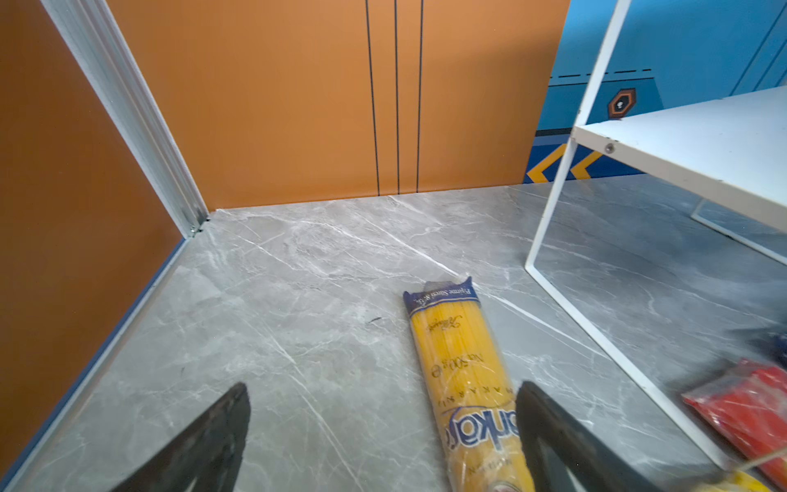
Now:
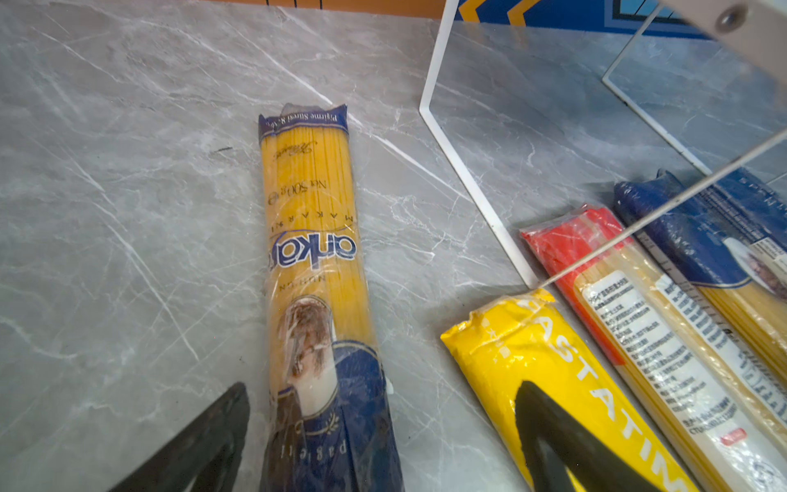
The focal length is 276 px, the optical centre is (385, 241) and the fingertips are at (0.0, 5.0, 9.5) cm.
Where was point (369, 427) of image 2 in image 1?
out of view
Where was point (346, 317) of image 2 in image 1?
out of view
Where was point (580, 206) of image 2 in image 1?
[739, 362]
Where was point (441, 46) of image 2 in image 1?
[548, 213]
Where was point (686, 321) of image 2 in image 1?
out of view
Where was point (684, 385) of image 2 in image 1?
out of view
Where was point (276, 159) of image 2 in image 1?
[429, 332]
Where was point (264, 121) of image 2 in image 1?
[410, 297]
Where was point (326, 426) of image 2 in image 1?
out of view
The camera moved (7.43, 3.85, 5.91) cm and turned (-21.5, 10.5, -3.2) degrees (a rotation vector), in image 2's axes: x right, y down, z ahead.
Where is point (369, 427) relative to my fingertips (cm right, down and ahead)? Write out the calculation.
Same point in image 1: out of view, so can't triangulate
Depth by eye ≈ 13.3 cm
Right of the camera ≈ -0.8 cm
Down from the camera ≈ 8.4 cm
Offset = (right, down, depth) − fingertips = (-0.8, 8.4, 13.3) − (0.0, 5.0, 9.5) = (-0.8, 3.4, 3.8) cm
If I closed now, would that point be between the fingertips? no
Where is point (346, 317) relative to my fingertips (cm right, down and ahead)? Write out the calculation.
Same point in image 1: out of view, so can't triangulate
Depth by eye ≈ 15.8 cm
Right of the camera ≈ -2.2 cm
Down from the camera ≈ 4.1 cm
Offset = (right, down, depth) − fingertips = (-2.2, 4.1, 15.8) − (0.0, 5.0, 9.5) = (-2.2, -0.9, 6.3) cm
If I closed now, would that point be between the fingertips? no
